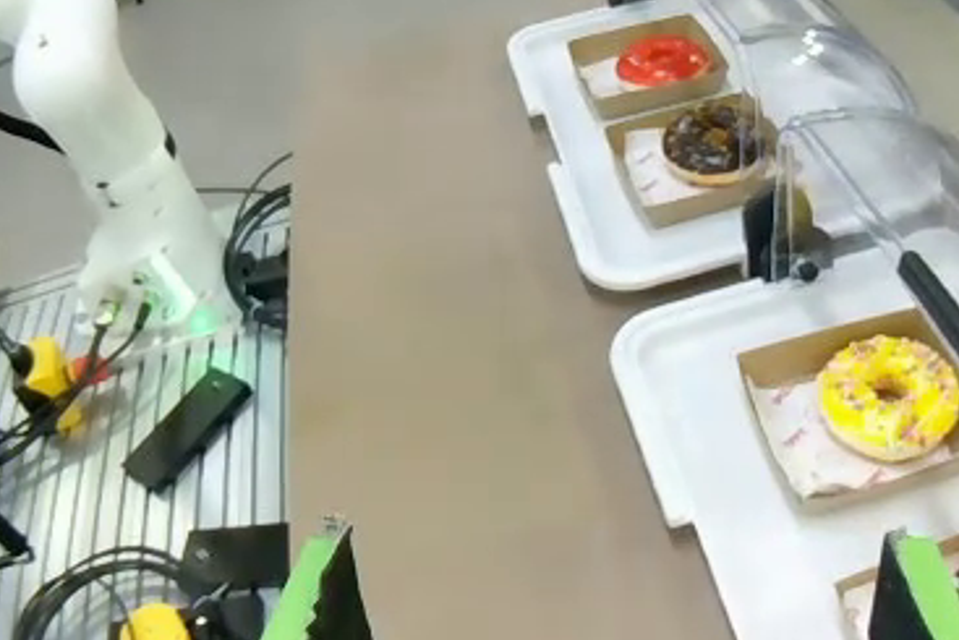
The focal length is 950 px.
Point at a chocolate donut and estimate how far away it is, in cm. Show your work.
Location: (714, 144)
Endpoints: (665, 156), (761, 132)
Size in the image = √((761 − 665)² + (156 − 132)²) = 99 px
True size ≈ 8.9 cm
Depth = focal length × true size ÷ size in the image = 950 × 8.9 ÷ 99 = 85.4 cm
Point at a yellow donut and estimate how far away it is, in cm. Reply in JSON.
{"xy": [889, 390], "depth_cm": 60.1}
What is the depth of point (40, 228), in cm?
250.0
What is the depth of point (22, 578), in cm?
80.6
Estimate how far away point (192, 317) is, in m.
1.01
